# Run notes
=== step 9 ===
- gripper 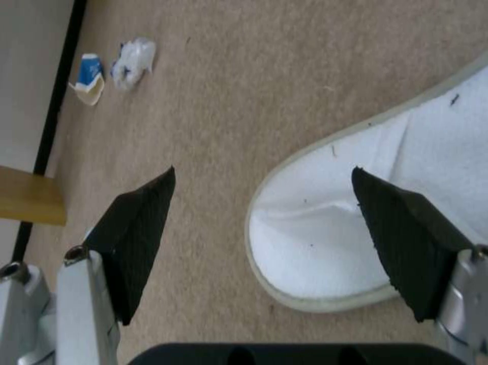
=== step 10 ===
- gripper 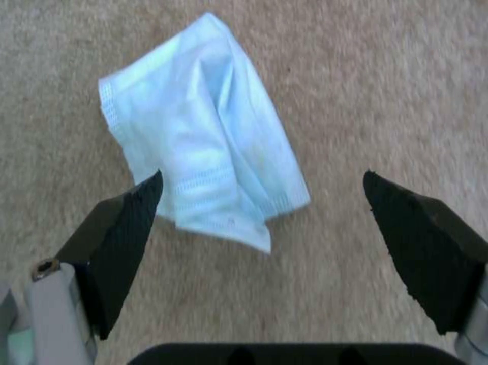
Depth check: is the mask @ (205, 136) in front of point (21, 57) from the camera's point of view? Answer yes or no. Yes
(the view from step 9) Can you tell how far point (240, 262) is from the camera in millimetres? 273
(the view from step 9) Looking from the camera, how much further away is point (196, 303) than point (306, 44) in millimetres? 51
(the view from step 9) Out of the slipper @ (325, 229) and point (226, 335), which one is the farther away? point (226, 335)
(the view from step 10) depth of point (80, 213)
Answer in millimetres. 141
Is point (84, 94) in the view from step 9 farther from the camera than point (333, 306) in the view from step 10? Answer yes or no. Yes
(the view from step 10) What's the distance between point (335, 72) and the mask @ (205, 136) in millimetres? 104
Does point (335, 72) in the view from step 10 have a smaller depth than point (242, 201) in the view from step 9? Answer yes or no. Yes
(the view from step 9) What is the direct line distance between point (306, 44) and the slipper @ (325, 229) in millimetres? 155
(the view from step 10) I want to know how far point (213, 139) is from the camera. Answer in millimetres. 115
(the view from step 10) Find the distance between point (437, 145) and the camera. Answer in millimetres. 164
